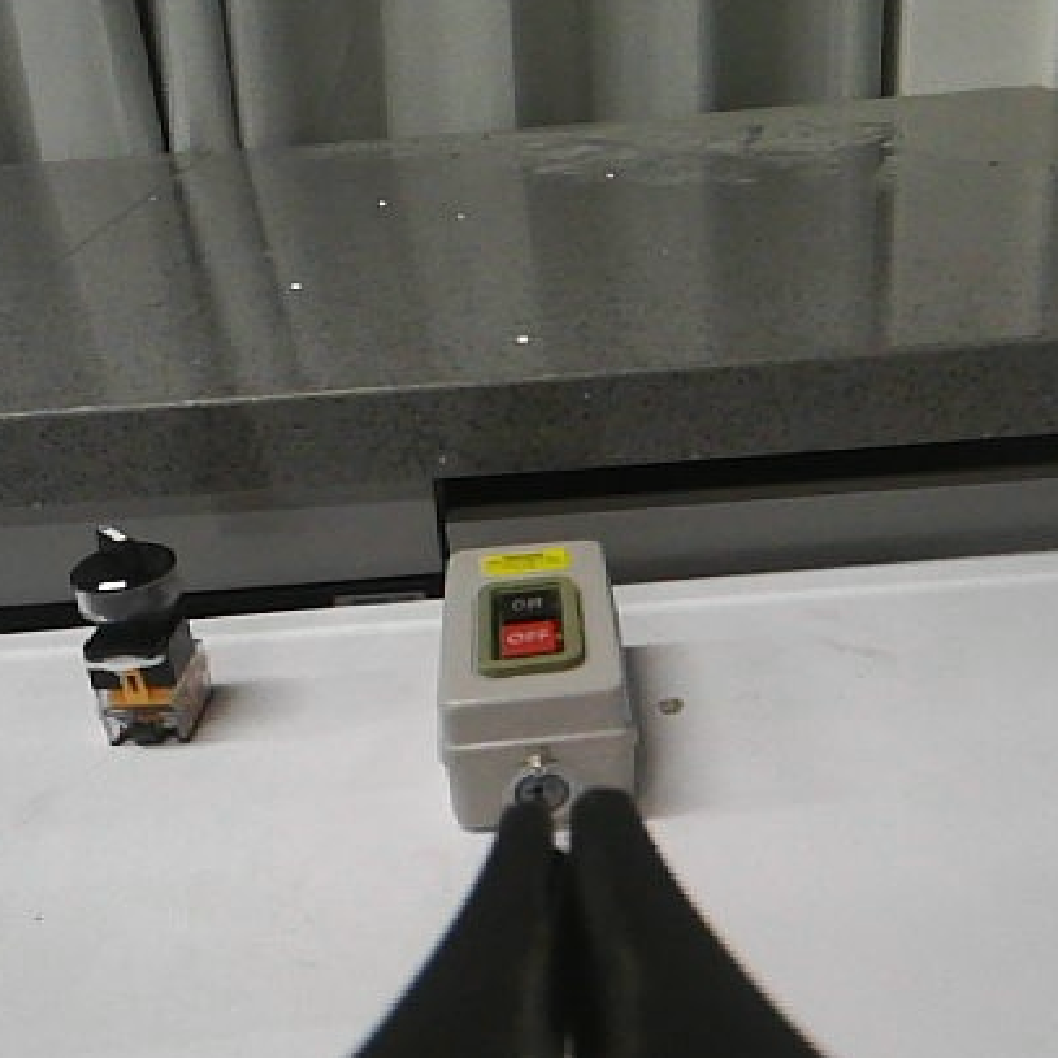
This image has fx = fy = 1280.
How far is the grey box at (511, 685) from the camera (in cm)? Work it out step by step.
Physical size ~ 5.7 cm
Edge pixels: (437, 693), (628, 674)
Size in the image = sqrt((628 - 437)**2 + (693 - 674)**2) = 192 px
Distance from the camera = focal length * physical size / size in the image = 1280 * 5.7 / 192 = 38.0 cm
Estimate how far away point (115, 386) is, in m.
0.511
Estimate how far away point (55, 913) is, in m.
0.379
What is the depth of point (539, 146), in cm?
95.6
